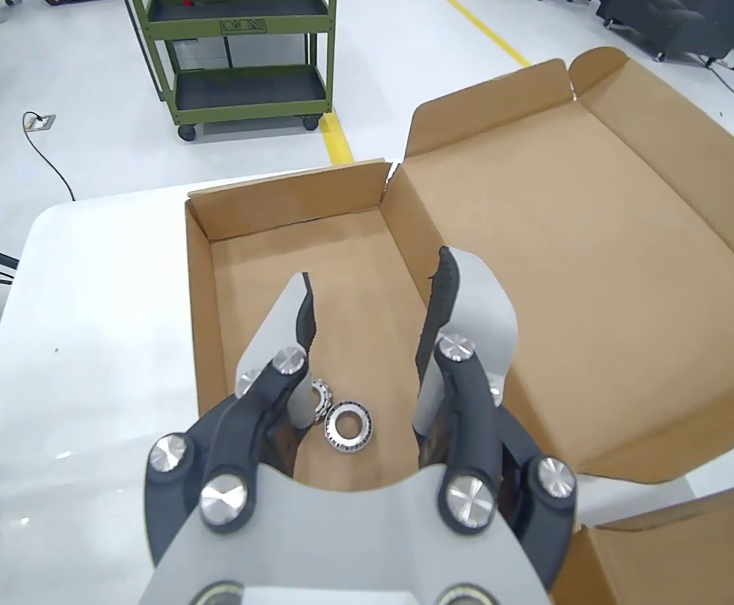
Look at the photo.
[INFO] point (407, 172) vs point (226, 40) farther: point (226, 40)
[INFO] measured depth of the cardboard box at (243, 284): 33 centimeters
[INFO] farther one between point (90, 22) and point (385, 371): point (90, 22)
